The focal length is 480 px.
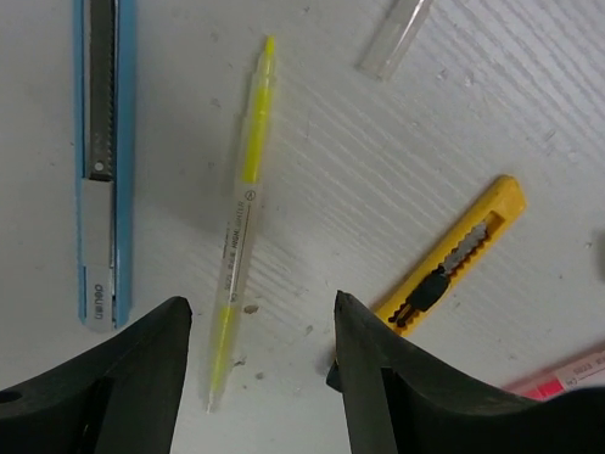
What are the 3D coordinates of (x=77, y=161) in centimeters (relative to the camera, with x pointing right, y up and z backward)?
(-7.5, 2.2, -15.7)

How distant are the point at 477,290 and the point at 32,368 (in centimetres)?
18.6

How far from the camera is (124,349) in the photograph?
0.315 ft

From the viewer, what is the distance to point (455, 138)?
0.16 m

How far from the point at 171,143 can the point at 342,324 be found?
0.09 metres

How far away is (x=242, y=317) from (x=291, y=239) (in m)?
0.04

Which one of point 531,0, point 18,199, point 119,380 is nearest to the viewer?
point 119,380

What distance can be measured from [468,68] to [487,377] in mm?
123

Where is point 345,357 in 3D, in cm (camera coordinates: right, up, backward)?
(1.1, -3.4, -12.5)

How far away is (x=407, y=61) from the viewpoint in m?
0.15

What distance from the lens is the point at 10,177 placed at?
0.17 metres

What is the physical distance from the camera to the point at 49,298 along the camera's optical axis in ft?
0.60

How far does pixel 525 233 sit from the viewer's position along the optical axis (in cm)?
17.5

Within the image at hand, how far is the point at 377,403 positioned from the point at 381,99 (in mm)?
104

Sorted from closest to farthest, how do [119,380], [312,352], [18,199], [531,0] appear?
[119,380] → [531,0] → [18,199] → [312,352]

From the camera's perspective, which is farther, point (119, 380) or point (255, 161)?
point (255, 161)

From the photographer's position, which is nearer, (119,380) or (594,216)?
(119,380)

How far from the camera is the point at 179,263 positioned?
0.586 ft

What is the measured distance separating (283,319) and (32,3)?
13.6 cm

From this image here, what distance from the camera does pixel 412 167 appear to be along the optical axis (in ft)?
0.54

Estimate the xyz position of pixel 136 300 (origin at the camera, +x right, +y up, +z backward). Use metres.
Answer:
(-0.065, -0.029, -0.185)

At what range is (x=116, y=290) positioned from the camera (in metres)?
0.17
